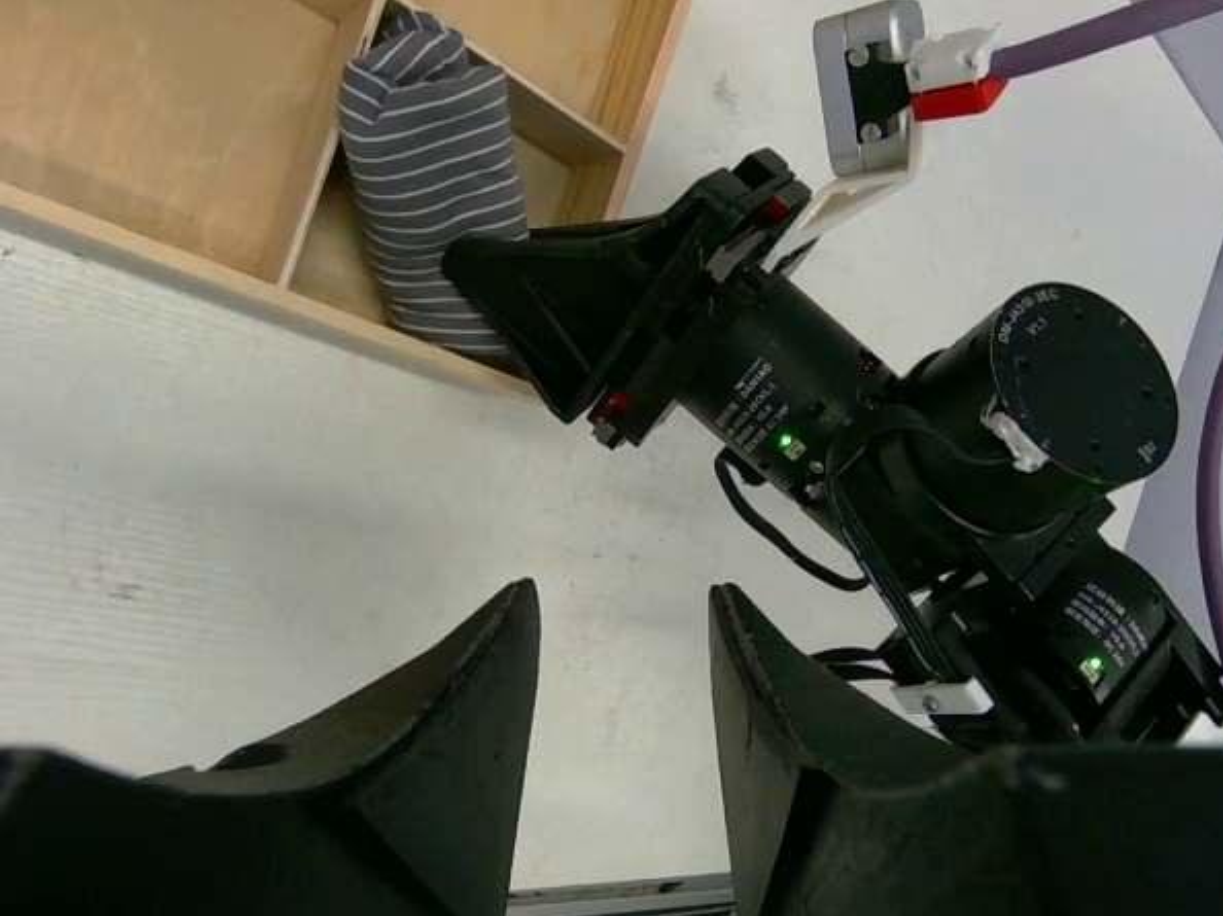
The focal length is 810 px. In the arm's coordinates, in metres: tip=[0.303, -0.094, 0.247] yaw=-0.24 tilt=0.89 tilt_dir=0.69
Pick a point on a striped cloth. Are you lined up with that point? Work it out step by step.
Striped cloth: at (423, 116)
Spot straight below the gripper: (310, 444)
Gap right in the image: about 0.024 m
Gap up in the image: about 0.115 m
Image right, in the arm's axes = (cos(yaw), sin(yaw)) = (cos(-0.24), sin(-0.24)) = (0.971, -0.238)
Image up, in the arm's axes = (-sin(yaw), cos(yaw)) = (0.238, 0.971)
Move = gap right * image right + gap up * image up = 0.024 * (0.971, -0.238) + 0.115 * (0.238, 0.971) = (0.051, 0.106) m
Goal = tip + move = (0.303, -0.094) + (0.051, 0.106) = (0.354, 0.012) m
Length of the move = sqrt(0.051^2 + 0.106^2) = 0.118 m
Lined up (within 0.02 m)? 0.118 >= 0.02, so no
